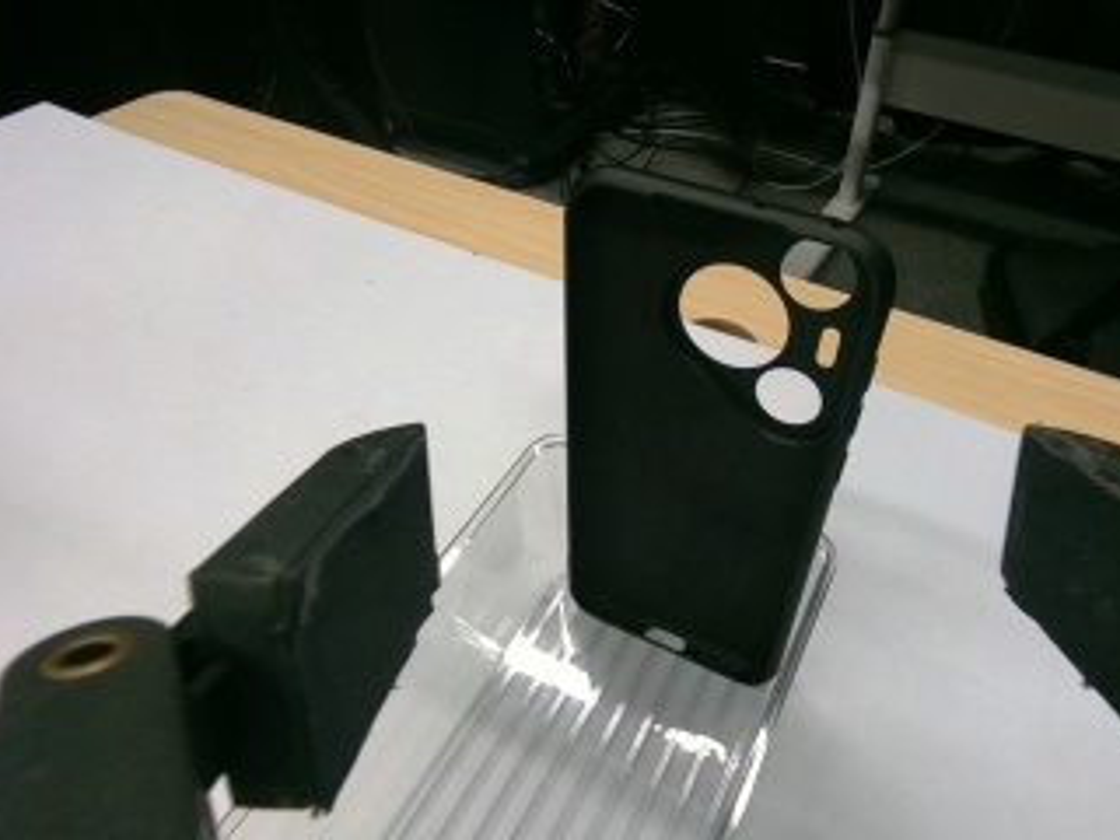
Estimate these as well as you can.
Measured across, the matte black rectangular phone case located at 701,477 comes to 0.08m.
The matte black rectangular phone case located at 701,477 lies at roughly 0.22m from the camera.
